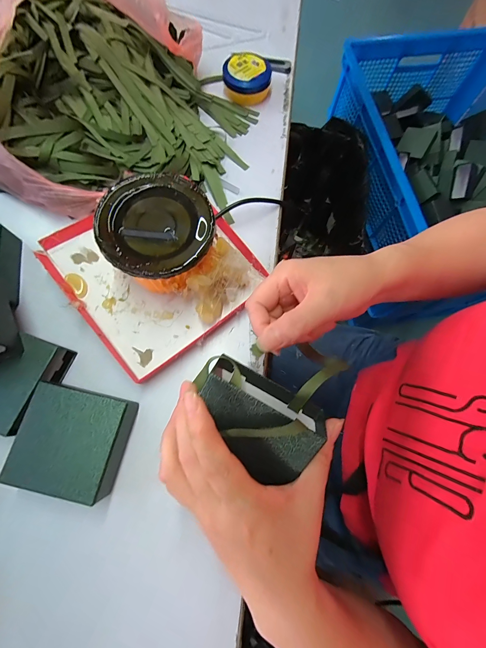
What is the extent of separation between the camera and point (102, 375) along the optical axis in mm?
321

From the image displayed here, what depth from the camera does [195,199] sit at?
0.29m

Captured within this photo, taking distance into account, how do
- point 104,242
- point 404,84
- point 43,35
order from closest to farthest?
point 104,242
point 43,35
point 404,84

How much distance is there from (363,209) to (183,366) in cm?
80.8

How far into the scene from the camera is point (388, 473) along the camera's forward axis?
0.23 m

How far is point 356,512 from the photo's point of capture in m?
0.34

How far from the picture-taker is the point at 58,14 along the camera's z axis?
1.303 feet

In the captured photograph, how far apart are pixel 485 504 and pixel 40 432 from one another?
345mm

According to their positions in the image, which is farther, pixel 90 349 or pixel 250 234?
pixel 250 234

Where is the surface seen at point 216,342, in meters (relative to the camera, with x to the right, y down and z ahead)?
(-0.031, 0.022, 0.330)

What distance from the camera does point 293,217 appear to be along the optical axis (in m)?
1.04

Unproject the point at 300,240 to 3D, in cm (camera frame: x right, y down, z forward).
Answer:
(21.7, -31.5, 104.7)

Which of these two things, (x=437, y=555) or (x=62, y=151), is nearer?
(x=437, y=555)

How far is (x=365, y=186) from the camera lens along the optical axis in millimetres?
832

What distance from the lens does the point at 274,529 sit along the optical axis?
0.578 ft

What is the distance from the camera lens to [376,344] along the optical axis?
466 mm

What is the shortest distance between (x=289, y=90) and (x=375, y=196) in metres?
0.48

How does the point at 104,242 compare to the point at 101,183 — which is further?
the point at 101,183

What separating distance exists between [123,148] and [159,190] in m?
0.17

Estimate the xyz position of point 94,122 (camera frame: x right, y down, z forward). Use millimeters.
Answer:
(-205, -278, 386)

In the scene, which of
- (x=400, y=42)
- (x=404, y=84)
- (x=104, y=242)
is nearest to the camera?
(x=104, y=242)

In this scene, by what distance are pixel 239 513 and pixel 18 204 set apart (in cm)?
45.7

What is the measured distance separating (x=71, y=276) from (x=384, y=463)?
1.231ft
